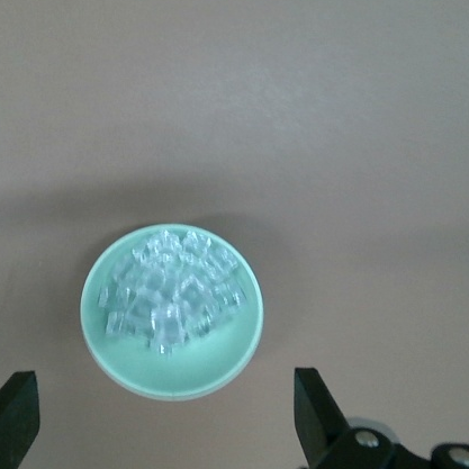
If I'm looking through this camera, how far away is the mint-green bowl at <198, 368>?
about 347 millimetres

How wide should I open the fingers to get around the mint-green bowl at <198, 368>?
about 133 millimetres

